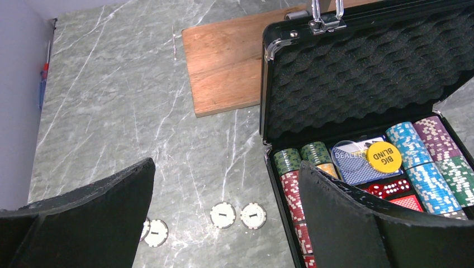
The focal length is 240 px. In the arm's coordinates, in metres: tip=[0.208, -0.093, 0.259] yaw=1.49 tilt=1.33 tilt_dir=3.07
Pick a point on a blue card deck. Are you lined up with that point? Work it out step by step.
Blue card deck: at (358, 170)
Going straight down, the gripper lands at: (238, 216)
Offset right in the picture ≈ 0.183 m
Offset up in the picture ≈ 0.063 m
Picture right, in the arm's axes = (cos(yaw), sin(yaw)) = (cos(1.49), sin(1.49)) = (0.081, 0.997)
Picture up, in the arm's axes = (-sin(yaw), cos(yaw)) = (-0.997, 0.081)
Move = offset right × picture right + offset up × picture up = 0.183 × (0.081, 0.997) + 0.063 × (-0.997, 0.081) = (-0.048, 0.188) m
Goal = tip + move = (0.208, -0.093) + (-0.048, 0.188) = (0.160, 0.095) m
Length of the move = √((-0.048)² + 0.188²) = 0.194 m
Lined up (within 0.02 m)? 0.194 ≥ 0.02, so no
